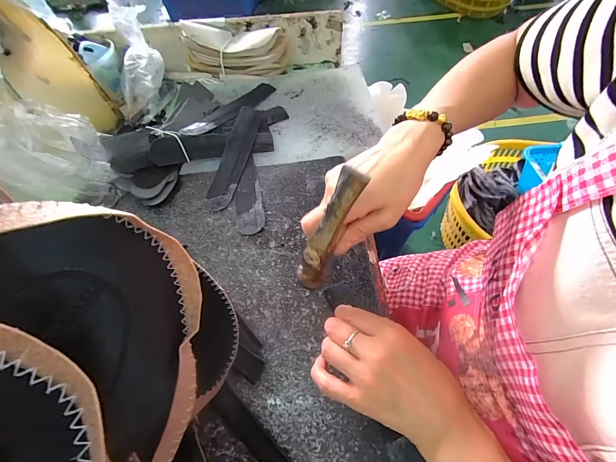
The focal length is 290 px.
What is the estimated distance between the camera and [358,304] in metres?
0.308

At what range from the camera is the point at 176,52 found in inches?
20.61

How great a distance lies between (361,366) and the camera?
22.2 cm

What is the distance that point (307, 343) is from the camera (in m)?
0.292

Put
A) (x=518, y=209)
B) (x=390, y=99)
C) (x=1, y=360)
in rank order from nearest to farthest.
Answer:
1. (x=1, y=360)
2. (x=518, y=209)
3. (x=390, y=99)

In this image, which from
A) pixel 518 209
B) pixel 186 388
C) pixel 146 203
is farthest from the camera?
pixel 146 203

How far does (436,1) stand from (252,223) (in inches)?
104.45

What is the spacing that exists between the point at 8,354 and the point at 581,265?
0.290m

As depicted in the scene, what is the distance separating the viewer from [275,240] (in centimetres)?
35.0

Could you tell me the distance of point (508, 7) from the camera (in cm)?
196.9

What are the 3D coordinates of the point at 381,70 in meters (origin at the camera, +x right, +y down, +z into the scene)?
(0.412, -0.906, 1.664)

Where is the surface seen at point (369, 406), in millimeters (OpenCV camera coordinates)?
(45, 129, 217)

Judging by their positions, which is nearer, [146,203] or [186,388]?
[186,388]

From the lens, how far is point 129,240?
16.3 centimetres

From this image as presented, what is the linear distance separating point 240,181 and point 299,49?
0.317 metres

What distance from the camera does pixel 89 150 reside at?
0.346 m

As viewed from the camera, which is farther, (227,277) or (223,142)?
(223,142)

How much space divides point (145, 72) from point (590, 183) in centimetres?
56.8

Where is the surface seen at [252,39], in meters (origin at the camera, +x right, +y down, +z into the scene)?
(-0.092, -0.316, 0.485)

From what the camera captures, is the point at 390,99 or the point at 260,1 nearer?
the point at 390,99

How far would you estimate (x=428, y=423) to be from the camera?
20.9 cm

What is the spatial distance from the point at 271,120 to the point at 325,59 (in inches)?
8.37

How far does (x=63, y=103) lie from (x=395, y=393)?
550mm
